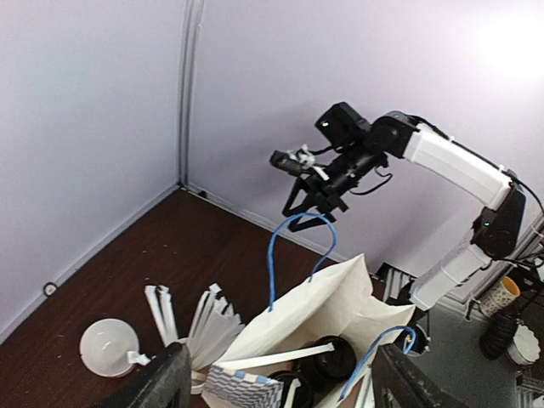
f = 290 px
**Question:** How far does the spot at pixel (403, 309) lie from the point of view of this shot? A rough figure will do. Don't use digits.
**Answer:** Three hundred sixty-three millimetres.

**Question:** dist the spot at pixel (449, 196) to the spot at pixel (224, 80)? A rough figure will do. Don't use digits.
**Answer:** Six hundred forty-six millimetres.

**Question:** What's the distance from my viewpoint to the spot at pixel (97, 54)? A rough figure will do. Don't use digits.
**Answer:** Four hundred forty-five millimetres.

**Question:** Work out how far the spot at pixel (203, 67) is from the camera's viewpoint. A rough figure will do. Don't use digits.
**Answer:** Seven hundred three millimetres.

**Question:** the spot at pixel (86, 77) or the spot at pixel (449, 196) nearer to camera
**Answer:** The spot at pixel (86, 77).

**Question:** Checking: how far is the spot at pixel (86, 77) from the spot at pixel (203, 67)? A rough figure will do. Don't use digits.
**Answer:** Three hundred thirty-nine millimetres.

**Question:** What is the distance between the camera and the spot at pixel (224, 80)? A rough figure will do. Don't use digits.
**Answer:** Six hundred ninety-nine millimetres.

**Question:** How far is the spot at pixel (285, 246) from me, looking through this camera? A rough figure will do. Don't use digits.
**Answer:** Seven hundred ninety-one millimetres.

